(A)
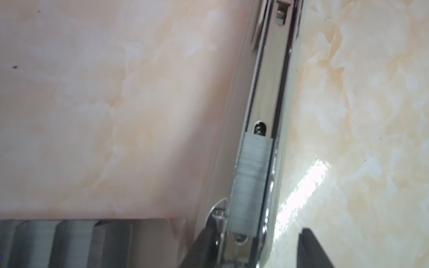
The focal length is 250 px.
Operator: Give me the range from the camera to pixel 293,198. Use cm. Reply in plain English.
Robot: It's 13 centimeters away.
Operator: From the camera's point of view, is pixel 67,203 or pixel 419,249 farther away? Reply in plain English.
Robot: Pixel 419,249 is the farther one.
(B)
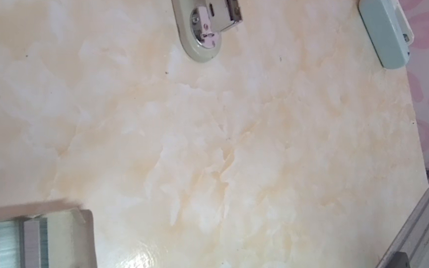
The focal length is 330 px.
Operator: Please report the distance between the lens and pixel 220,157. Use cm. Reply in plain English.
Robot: That's 26 centimeters.
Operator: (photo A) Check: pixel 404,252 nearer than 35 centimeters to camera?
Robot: yes
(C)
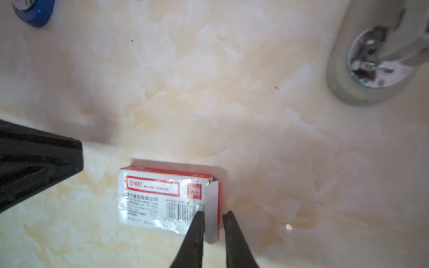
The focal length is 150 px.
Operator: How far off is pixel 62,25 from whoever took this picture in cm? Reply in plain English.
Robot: The camera is 12 centimeters from pixel 62,25.
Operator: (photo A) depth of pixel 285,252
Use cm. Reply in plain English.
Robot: I'd estimate 13 centimeters.
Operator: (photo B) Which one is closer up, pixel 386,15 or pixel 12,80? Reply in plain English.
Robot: Pretty sure it's pixel 12,80.
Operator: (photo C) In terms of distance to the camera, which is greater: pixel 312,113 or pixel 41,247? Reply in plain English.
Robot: Pixel 41,247 is deeper.
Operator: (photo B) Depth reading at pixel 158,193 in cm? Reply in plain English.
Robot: 21 centimeters from the camera.
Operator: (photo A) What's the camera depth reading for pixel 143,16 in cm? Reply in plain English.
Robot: The depth is 13 centimeters.
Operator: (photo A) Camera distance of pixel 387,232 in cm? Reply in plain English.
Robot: It's roughly 14 centimeters from the lens.
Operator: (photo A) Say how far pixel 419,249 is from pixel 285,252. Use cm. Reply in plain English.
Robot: My estimate is 9 centimeters.
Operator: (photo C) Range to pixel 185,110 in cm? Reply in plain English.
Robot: Approximately 10 centimeters.
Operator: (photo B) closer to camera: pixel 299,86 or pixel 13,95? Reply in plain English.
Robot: Should be pixel 13,95.
